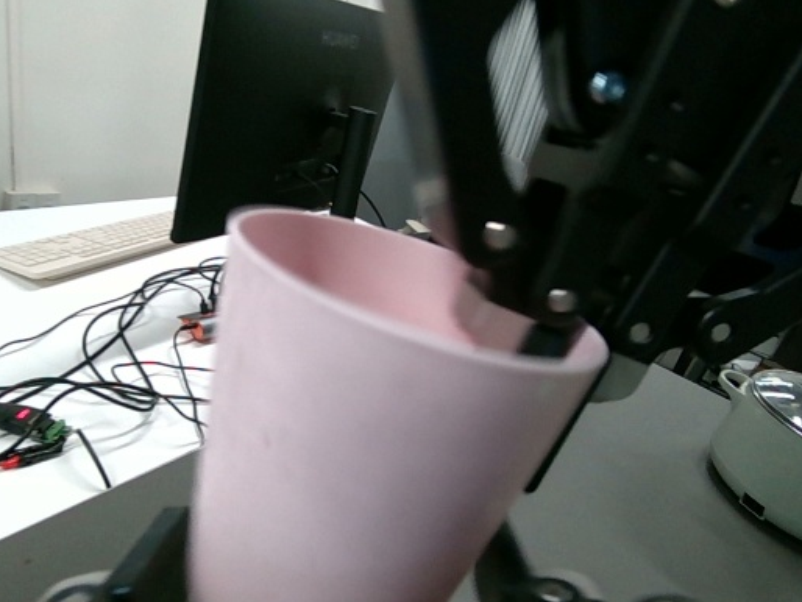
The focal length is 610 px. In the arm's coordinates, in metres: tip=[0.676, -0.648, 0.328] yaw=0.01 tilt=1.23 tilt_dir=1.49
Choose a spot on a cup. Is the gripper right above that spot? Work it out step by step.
Cup: pixel (367, 459)
Where the gripper would land: (334, 552)
Offset right in the picture ≈ -0.005 m (measured parallel to the ground, though from here the point appears right of the landing spot)
Offset up in the picture ≈ -0.045 m (measured parallel to the ground, though from here the point appears above the landing spot)
Picture right, in the arm's axes = (cos(yaw), sin(yaw)) = (cos(0.01), sin(0.01)) = (1.000, 0.010)
Picture up, in the arm's axes = (-sin(yaw), cos(yaw)) = (-0.010, 1.000)
Move = offset right * picture right + offset up * picture up = -0.005 * (1.000, 0.010) + (-0.045) * (-0.010, 1.000) = (-0.005, -0.045) m
New position = tip + move = (0.676, -0.648) + (-0.005, -0.045) = (0.671, -0.693) m
Distance to move = sqrt((-0.005)^2 + (-0.045)^2) = 0.045 m
Lined up (within 0.02 m)? 0.045 >= 0.02, so no
